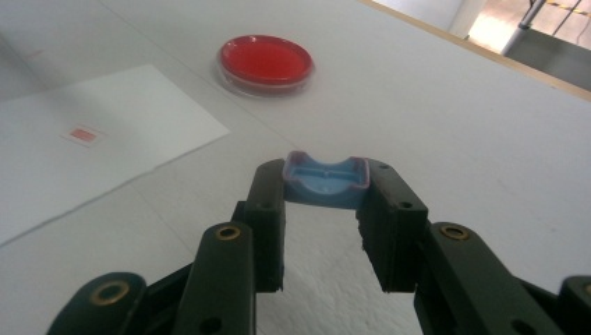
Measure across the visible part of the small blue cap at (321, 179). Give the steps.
True size ≈ 2.3 cm
Opposite edges: (283, 176), (369, 184)
Size in pixels = √((369 − 283)² + (184 − 176)²) = 86 px
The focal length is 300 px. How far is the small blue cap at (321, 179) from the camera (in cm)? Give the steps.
Distance from the camera = focal length × true size ÷ size in pixels = 300 × 2.3 ÷ 86 = 8.0 cm
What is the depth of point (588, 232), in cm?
18.8
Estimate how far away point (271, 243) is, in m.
0.064
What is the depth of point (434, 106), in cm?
26.1
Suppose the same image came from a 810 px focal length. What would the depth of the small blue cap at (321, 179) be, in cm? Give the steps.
Distance from the camera = focal length × true size ÷ size in pixels = 810 × 2.3 ÷ 86 = 21.7 cm
